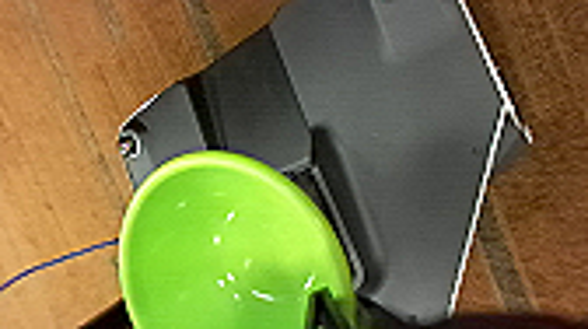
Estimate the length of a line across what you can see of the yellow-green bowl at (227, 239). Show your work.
Physical span ≈ 9.8 cm
Opposite edges: (120, 239), (337, 239)
Apparent span = 337 − 120 = 217 px
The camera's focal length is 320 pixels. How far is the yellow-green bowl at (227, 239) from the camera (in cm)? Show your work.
Distance = focal length × physical span ÷ apparent span = 320 × 9.8 ÷ 217 = 14.5 cm
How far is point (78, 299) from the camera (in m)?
1.41
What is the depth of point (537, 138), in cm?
57.4
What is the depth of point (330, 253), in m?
0.13
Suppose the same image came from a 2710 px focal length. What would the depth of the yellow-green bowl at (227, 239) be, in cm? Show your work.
Distance = focal length × physical span ÷ apparent span = 2710 × 9.8 ÷ 217 = 122.4 cm
